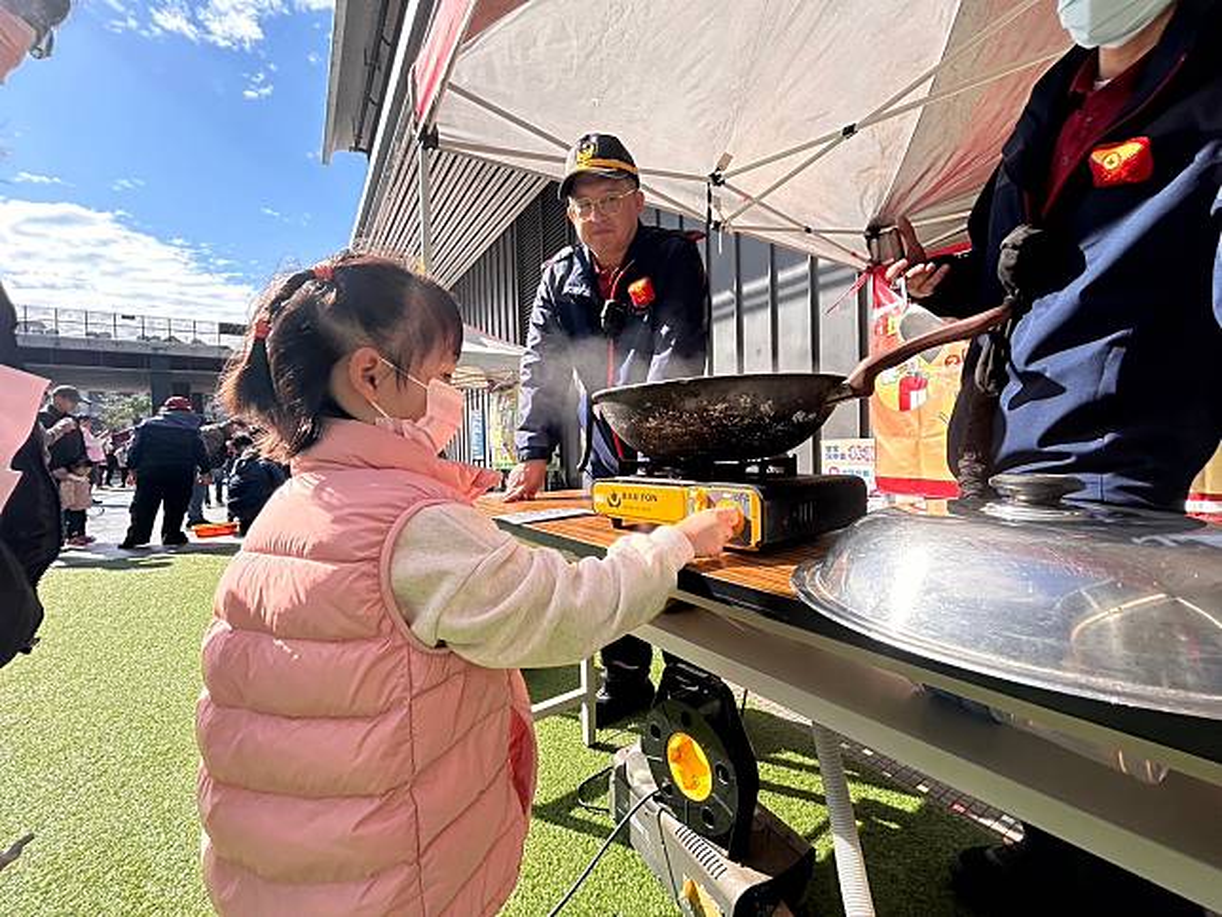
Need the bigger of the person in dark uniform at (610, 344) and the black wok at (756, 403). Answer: the person in dark uniform
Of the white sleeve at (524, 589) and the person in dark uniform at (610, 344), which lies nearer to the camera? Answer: the white sleeve
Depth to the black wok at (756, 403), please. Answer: about 3 ft
